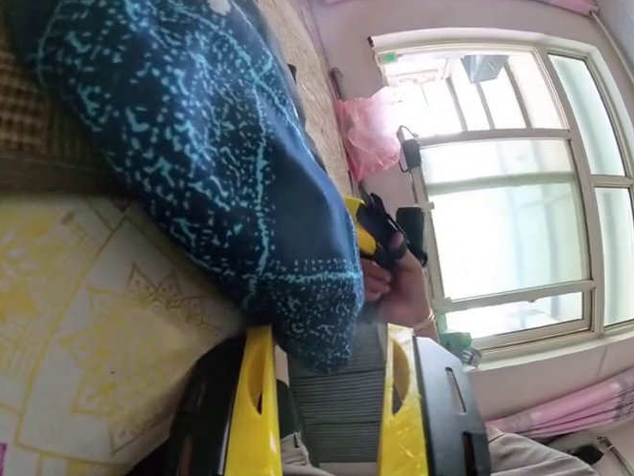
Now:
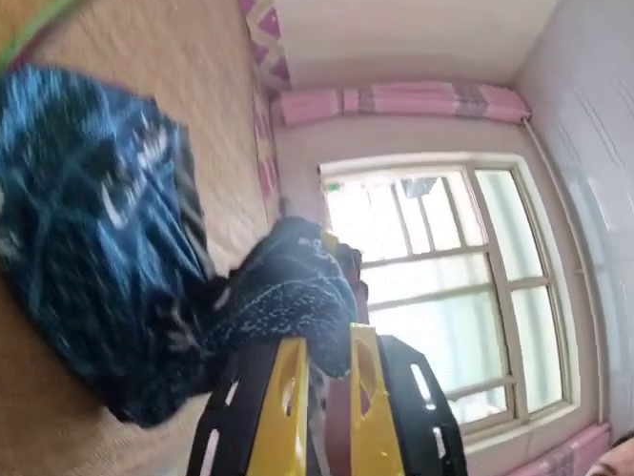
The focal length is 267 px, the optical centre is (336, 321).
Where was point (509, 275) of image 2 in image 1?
[591, 168]
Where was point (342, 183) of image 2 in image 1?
[399, 55]
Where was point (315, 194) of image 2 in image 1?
[369, 65]
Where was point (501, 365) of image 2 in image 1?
[581, 266]
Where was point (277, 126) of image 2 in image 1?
[317, 4]
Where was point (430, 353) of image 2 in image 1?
[505, 243]
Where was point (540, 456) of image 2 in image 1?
[610, 376]
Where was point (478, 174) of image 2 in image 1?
[551, 57]
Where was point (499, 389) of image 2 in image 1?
[573, 295]
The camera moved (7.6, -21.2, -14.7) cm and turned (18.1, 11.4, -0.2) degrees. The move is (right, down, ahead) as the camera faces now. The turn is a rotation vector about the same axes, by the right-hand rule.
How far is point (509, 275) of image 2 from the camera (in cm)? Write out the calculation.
Match in image 1: (591, 168)
Lens distortion: too large to triangulate
Estimated depth ~ 186.9 cm
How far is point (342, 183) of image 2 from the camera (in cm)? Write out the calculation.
Match in image 1: (399, 55)
Lens distortion: too large to triangulate
Estimated depth ~ 181.6 cm
